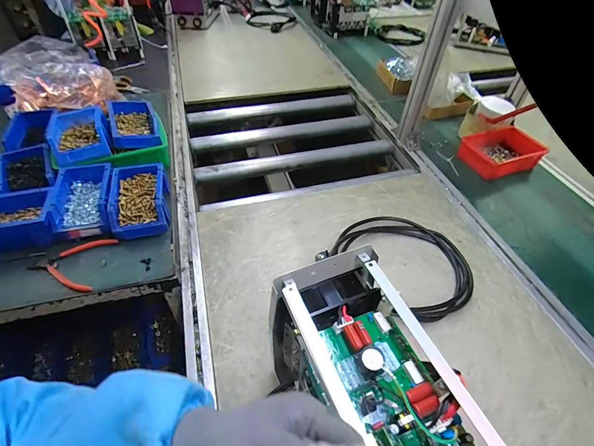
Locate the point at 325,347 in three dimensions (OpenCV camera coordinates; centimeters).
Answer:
(3.1, 13.5, 35.7)

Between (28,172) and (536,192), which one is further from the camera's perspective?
(536,192)

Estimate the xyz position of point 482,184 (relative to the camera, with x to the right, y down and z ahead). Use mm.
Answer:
(489, -100, 867)

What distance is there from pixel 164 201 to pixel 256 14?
1.51 m

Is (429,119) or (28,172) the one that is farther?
(429,119)

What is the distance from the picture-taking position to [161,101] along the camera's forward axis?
1116mm

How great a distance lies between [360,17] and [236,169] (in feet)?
3.57

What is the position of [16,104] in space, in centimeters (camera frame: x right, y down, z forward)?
(-80.2, -34.0, 94.2)

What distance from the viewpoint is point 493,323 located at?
59.1 cm

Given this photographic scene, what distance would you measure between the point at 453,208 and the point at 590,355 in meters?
0.37

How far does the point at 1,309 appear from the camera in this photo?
562 millimetres

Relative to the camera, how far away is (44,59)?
0.96 m

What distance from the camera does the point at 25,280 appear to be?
60.5 cm

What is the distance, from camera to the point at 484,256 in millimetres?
690

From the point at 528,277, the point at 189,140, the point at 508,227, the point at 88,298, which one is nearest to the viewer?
the point at 88,298

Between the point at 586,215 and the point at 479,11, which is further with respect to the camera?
the point at 479,11

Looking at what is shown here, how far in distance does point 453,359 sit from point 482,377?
4.7 centimetres

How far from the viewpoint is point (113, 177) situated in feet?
2.29

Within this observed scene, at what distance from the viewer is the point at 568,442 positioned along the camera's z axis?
1.542 feet

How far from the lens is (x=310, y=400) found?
0.23 m

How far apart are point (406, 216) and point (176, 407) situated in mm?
657

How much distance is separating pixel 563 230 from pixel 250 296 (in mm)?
735

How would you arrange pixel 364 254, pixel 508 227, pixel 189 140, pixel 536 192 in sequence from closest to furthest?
pixel 364 254 < pixel 508 227 < pixel 536 192 < pixel 189 140
